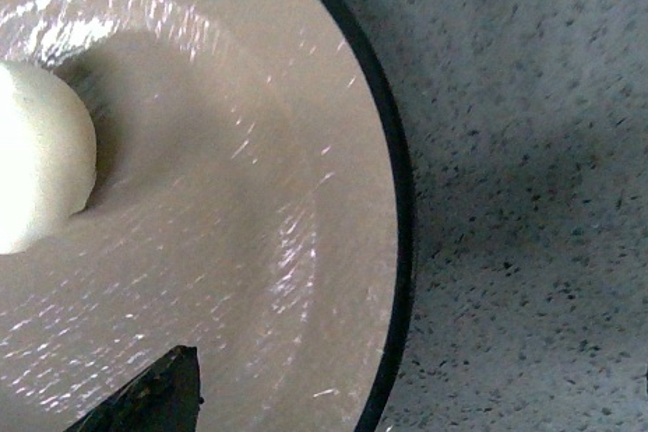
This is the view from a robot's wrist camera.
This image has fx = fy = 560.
State the lateral offset of the plate at (242,234) with respect to the gripper tips.
Answer: left: 4.7 centimeters
If the hand keeps moving straight where it points, how far until the fingertips are level with the plate at (242,234)?
Answer: 7.8 centimeters
